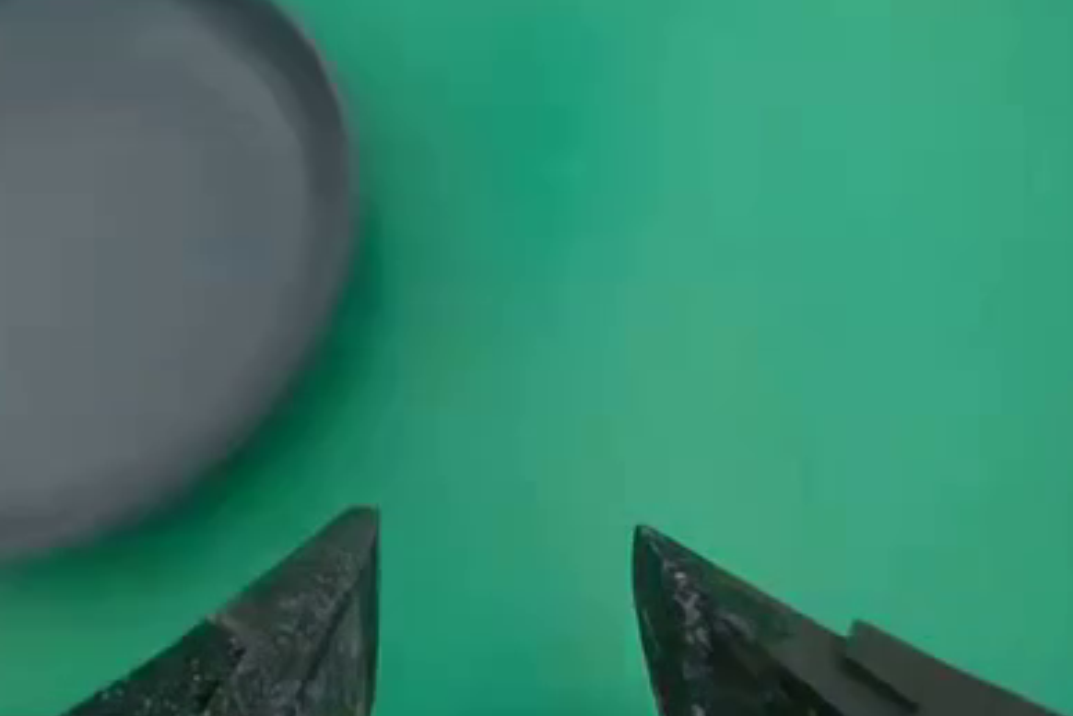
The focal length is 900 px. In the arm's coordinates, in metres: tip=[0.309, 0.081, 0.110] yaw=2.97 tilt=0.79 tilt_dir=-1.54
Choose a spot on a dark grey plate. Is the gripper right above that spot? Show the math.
Dark grey plate: at (20, 255)
Spot straight below the gripper: (542, 649)
Gap right in the picture ~ -0.145 m
Gap up in the picture ~ 0.111 m
Picture right, in the arm's axes = (cos(yaw), sin(yaw)) = (cos(2.97), sin(2.97)) = (-0.985, 0.171)
Picture up, in the arm's axes = (-sin(yaw), cos(yaw)) = (-0.171, -0.985)
Move = gap right * picture right + gap up * picture up = -0.145 * (-0.985, 0.171) + 0.111 * (-0.171, -0.985) = (0.124, -0.134) m
New position = tip + move = (0.309, 0.081) + (0.124, -0.134) = (0.433, -0.053) m
Distance to move = sqrt(0.124**2 + (-0.134)**2) = 0.183 m
Lined up (within 0.02 m)? 0.183 >= 0.02, so no
